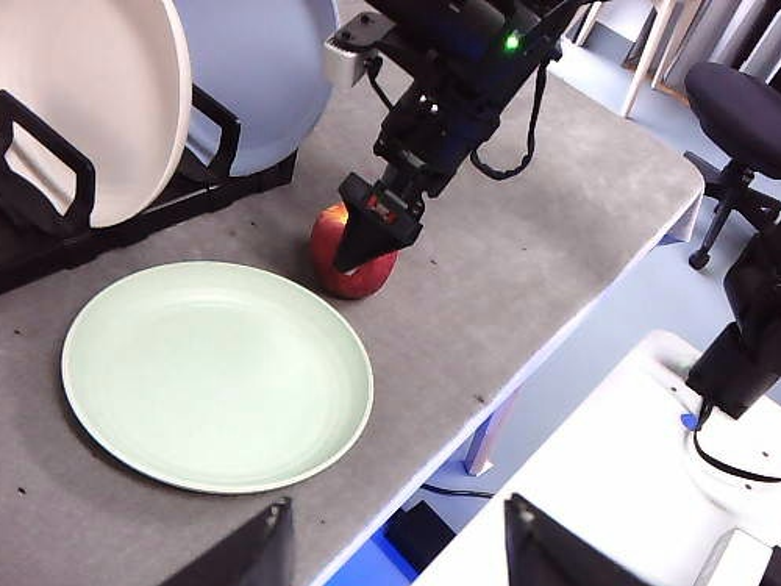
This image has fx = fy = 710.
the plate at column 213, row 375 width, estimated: 20cm
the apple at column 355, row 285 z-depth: 56cm
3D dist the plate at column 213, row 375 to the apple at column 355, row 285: 14cm
